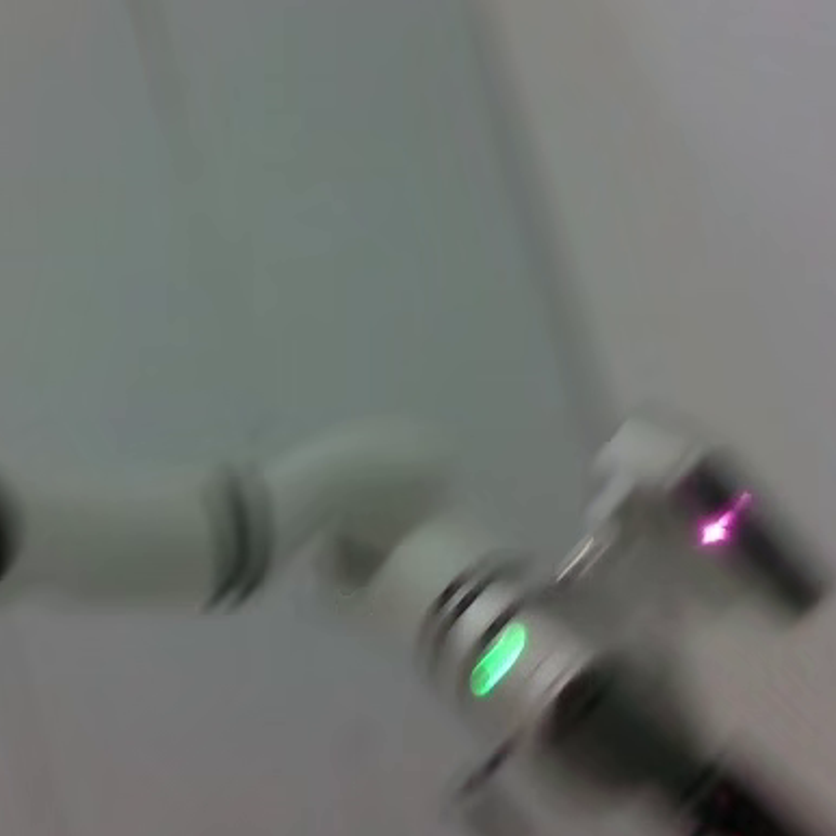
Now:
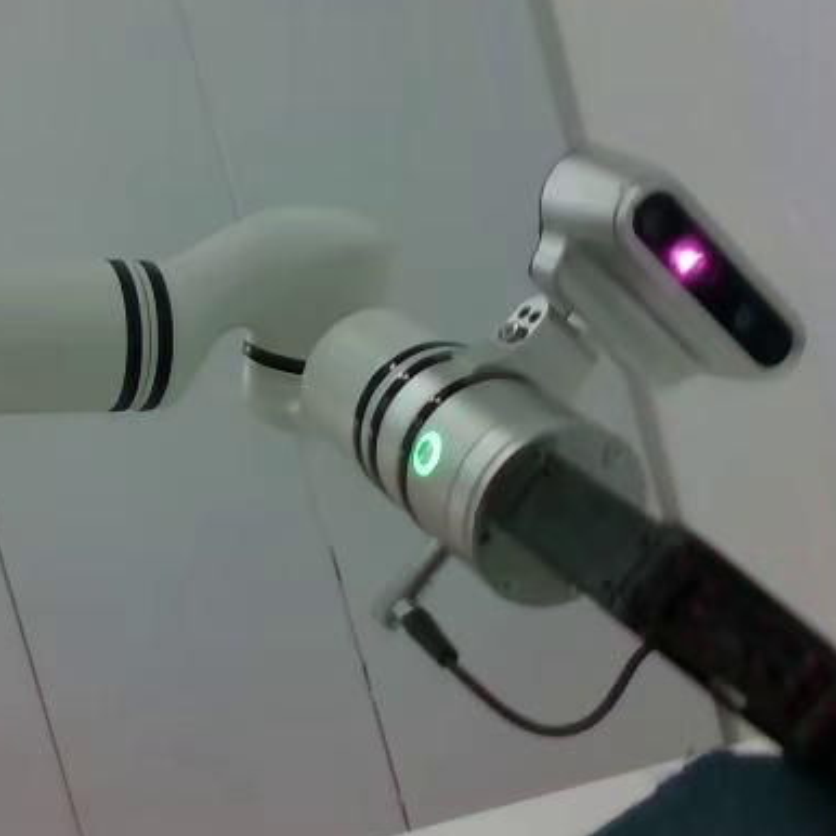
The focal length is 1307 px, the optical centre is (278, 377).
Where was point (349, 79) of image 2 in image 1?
[368, 287]
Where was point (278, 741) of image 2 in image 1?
out of view
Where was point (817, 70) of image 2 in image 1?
[807, 311]
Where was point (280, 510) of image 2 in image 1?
[290, 697]
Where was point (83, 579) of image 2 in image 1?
[93, 762]
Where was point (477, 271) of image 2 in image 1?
[486, 471]
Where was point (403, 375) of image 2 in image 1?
[464, 600]
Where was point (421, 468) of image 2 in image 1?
[483, 687]
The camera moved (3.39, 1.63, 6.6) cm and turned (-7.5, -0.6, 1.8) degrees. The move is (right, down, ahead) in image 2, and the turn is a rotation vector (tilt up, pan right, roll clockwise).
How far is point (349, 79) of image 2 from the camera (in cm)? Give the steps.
Same point in image 1: (368, 287)
Lens distortion: small
Without the rotation = (368, 287) rotated by (7.5, 0.6, -1.8) degrees = (378, 109)
Shift in y = 109 - 79 = 30 px
Pixels from centre = 109 - 377 = -268 px
Depth = (focal length * move down - pixels from centre * move ahead) / shift = (1307 * 1.63 - (-268) * 6.6) / 30 = (2130.41 - (-1768.8)) / 30 = 3899.21 / 30 = 130.0 cm
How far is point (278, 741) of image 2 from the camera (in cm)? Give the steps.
Same point in image 1: out of view, so can't triangulate
Depth ≈ 140.1 cm
